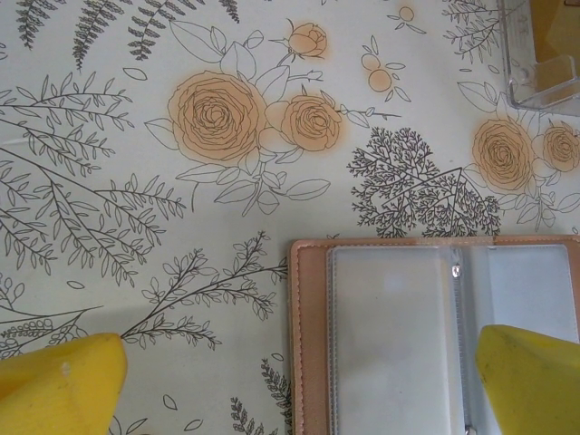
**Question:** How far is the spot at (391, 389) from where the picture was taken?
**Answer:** Roughly 15.0 cm

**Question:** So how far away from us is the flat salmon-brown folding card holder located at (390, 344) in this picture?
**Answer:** Roughly 15.3 cm

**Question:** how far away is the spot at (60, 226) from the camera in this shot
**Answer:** Roughly 12.7 cm

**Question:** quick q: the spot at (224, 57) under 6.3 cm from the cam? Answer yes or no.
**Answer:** No

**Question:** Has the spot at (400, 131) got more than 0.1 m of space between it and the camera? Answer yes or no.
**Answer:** Yes

